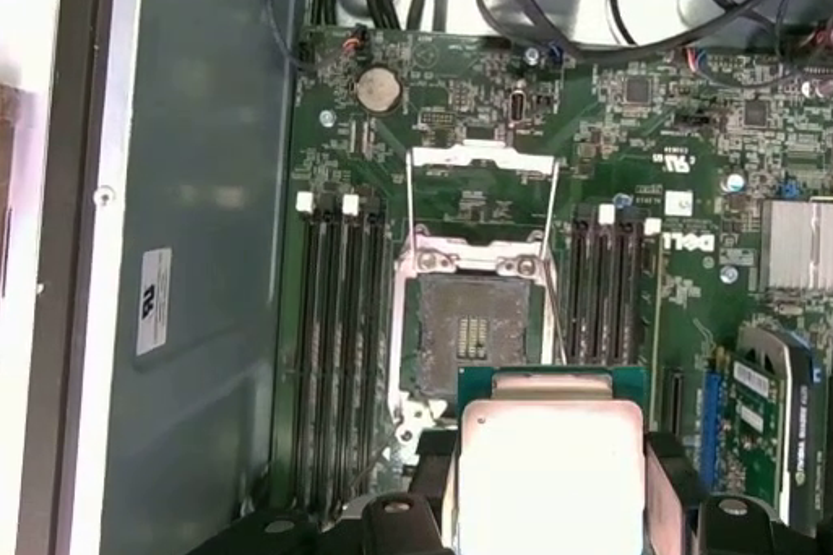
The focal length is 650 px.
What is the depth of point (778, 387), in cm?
23.9
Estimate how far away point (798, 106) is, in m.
0.313
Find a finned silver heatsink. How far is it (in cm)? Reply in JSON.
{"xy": [811, 237], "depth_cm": 30.0}
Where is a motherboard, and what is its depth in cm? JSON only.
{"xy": [504, 205], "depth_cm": 30.6}
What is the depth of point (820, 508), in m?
0.304
